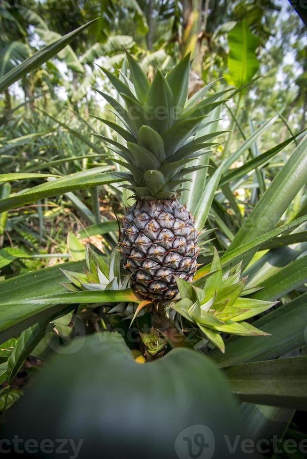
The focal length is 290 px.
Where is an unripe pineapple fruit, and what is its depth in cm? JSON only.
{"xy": [157, 173], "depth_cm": 36.6}
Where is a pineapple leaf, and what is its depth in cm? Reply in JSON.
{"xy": [161, 103], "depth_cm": 34.8}
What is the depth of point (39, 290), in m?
0.39
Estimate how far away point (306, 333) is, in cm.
32.9
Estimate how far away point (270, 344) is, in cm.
34.8
